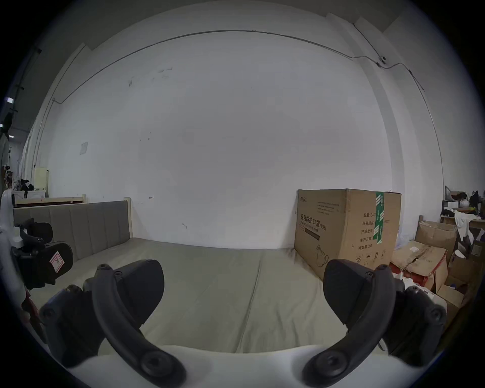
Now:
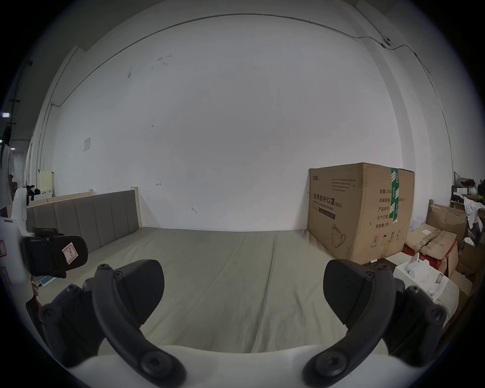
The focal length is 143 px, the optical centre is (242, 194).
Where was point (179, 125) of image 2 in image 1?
[175, 141]
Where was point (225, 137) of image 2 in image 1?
[218, 156]
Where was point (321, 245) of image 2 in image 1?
[306, 264]
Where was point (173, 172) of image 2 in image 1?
[166, 187]
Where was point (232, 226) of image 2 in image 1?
[220, 242]
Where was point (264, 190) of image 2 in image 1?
[253, 209]
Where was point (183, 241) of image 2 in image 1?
[173, 255]
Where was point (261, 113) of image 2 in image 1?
[253, 134]
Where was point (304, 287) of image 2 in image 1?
[286, 304]
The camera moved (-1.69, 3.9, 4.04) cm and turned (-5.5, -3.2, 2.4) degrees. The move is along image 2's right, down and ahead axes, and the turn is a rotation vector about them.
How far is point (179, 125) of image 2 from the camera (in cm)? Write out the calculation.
Same point in image 1: (175, 141)
Lens distortion: too large to triangulate
Depth ≈ 105.4 cm
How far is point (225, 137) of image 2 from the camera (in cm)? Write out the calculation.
Same point in image 1: (218, 156)
Lens distortion: small
With the camera's turn undone = (218, 156) rotated by (5.5, 3.2, -2.4) degrees = (224, 142)
Parallax in y = 142 - 137 = 5 px, too small to triangulate
Depth ≈ 105.4 cm
